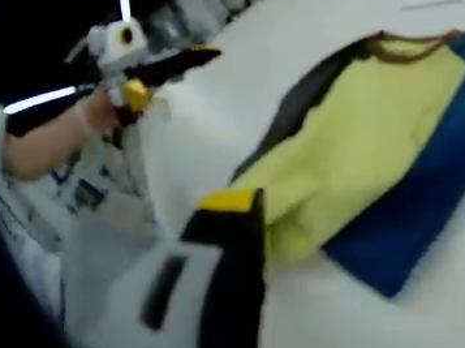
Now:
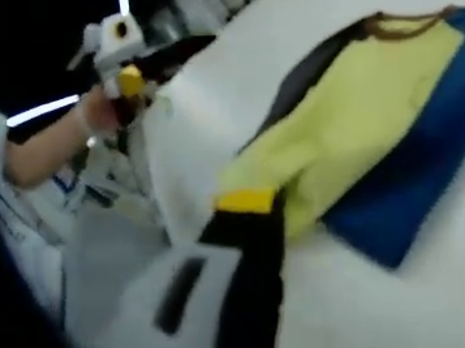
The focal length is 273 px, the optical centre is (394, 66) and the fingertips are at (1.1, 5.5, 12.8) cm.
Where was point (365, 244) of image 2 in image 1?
[365, 274]
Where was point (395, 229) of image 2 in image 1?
[394, 261]
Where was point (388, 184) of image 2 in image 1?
[393, 218]
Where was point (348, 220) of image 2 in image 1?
[349, 251]
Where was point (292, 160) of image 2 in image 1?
[294, 188]
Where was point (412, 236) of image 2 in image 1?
[410, 269]
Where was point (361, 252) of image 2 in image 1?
[361, 281]
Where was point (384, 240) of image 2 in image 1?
[384, 271]
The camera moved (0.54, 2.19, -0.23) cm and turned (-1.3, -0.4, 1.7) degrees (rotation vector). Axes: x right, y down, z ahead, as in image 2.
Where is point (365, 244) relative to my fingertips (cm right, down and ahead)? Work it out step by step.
Match in image 1: (365, 274)
Lens distortion: too large to triangulate
Depth by eye ≈ 14.2 cm
Right of the camera ≈ -1.8 cm
Down from the camera ≈ 11.0 cm
Offset = (right, down, depth) - fingertips = (-1.8, 11.0, 14.2) - (1.1, 5.5, 12.8) = (-2.9, 5.5, 1.4) cm
Between the fingers? no
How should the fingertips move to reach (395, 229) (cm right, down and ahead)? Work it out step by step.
Match in image 1: (394, 261)
Lens distortion: too large to triangulate
Depth by eye ≈ 14.3 cm
Right of the camera ≈ 0.0 cm
Down from the camera ≈ 9.8 cm
Offset = (right, down, depth) - fingertips = (0.0, 9.8, 14.3) - (1.1, 5.5, 12.8) = (-1.1, 4.3, 1.5) cm
Between the fingers? no
